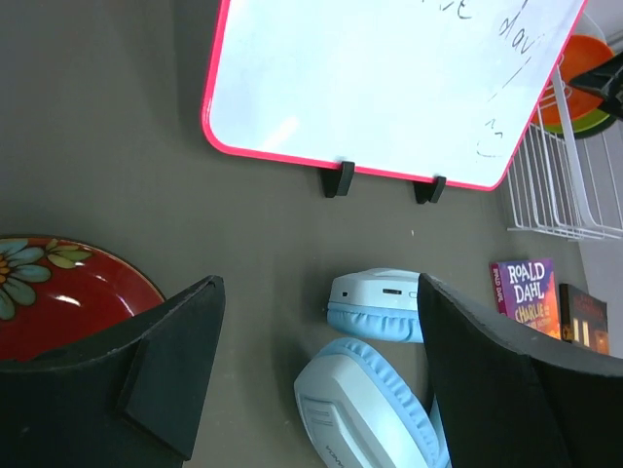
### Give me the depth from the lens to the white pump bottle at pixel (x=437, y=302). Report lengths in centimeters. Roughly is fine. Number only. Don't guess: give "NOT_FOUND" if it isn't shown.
NOT_FOUND

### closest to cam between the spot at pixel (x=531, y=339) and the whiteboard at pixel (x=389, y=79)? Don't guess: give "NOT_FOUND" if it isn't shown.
spot at pixel (x=531, y=339)

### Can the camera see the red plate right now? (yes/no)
Yes

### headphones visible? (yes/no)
Yes

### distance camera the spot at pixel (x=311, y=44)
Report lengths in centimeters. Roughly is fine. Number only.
27

